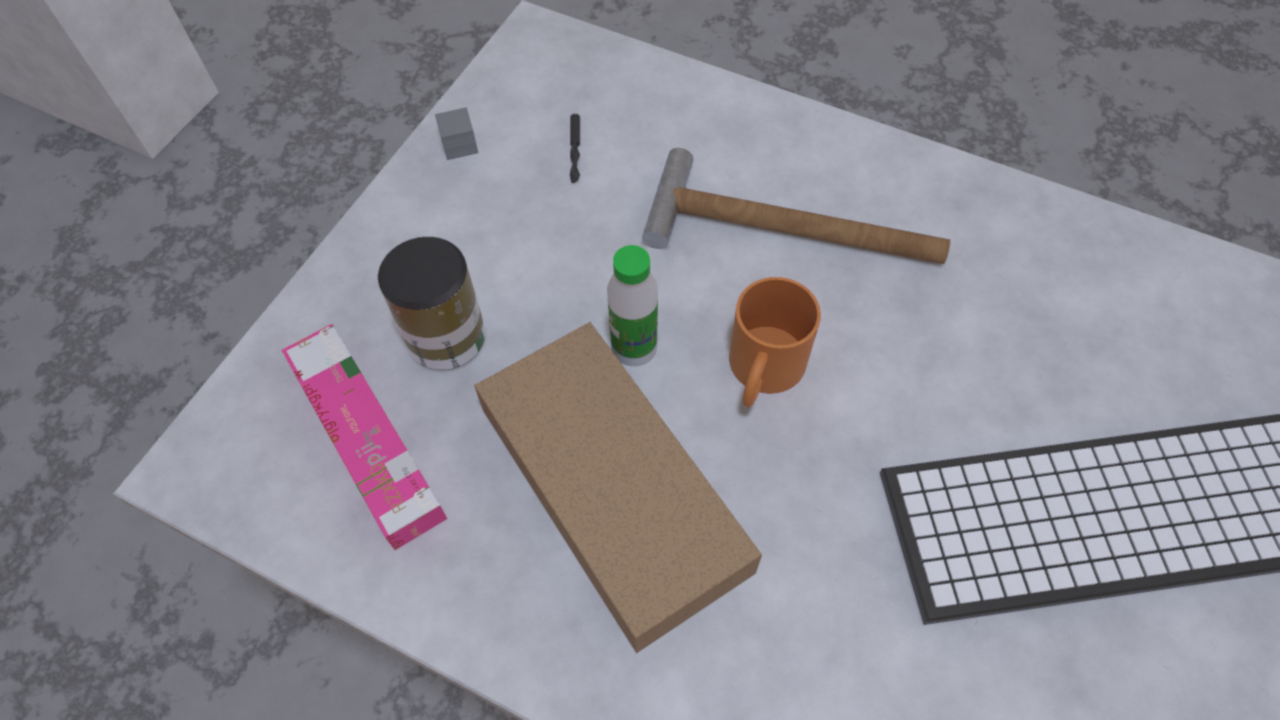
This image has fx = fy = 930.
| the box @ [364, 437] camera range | 776mm |
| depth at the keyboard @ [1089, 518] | 752mm |
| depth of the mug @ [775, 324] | 855mm |
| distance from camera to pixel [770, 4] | 2067mm |
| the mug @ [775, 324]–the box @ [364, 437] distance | 378mm |
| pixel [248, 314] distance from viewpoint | 1674mm |
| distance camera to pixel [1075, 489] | 764mm |
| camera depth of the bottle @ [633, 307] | 761mm |
